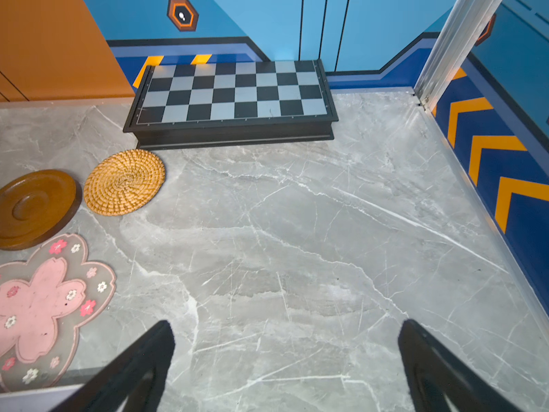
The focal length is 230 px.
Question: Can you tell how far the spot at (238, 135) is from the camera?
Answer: 0.362 m

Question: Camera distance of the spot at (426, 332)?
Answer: 0.080 m

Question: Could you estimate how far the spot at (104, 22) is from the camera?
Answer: 0.365 m

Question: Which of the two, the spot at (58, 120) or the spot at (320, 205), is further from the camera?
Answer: the spot at (58, 120)

